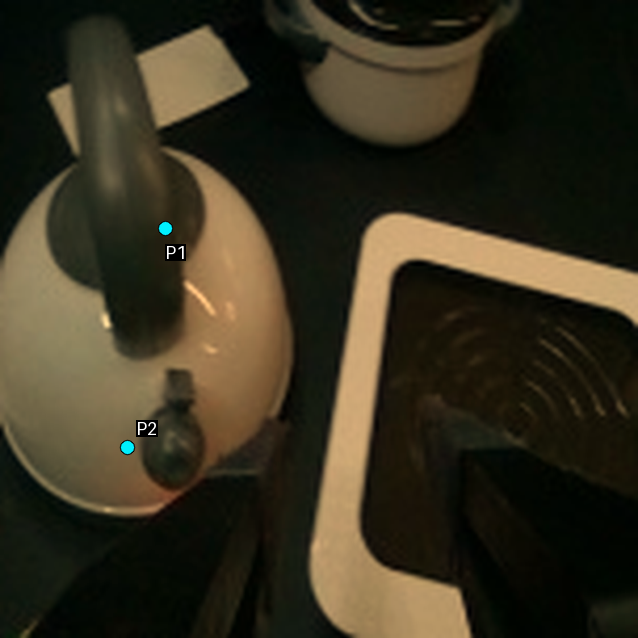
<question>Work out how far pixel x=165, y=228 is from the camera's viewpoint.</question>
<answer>8.2 in</answer>
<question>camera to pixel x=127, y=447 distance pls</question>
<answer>9.4 in</answer>
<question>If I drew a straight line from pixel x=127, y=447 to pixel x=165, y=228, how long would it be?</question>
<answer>2.7 in</answer>
